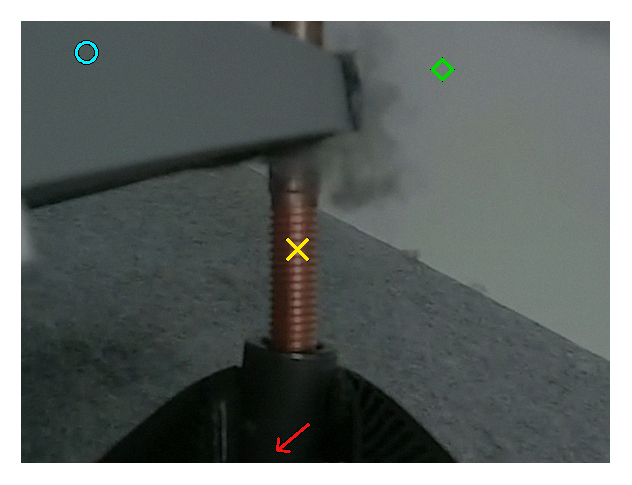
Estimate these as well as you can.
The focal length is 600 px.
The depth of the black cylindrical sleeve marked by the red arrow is 116 mm.
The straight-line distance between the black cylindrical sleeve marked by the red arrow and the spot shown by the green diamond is 395 mm.
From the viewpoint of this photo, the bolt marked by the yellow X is 122 mm away.
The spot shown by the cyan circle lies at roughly 63 mm from the camera.
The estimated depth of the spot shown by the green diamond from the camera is 458 mm.
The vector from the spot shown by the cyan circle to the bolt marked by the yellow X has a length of 65 mm.
